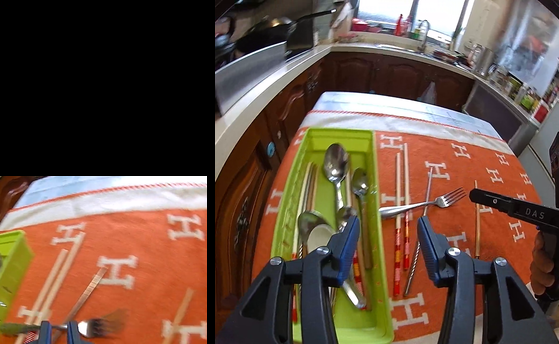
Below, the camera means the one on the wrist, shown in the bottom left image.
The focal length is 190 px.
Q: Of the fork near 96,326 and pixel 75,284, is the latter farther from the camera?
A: Yes
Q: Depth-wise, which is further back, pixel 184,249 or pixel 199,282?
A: Pixel 184,249
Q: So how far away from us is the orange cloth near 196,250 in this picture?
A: 0.209 m
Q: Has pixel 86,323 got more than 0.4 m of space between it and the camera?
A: No
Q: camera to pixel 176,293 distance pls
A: 0.184 m
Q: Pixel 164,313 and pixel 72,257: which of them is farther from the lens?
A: Pixel 72,257
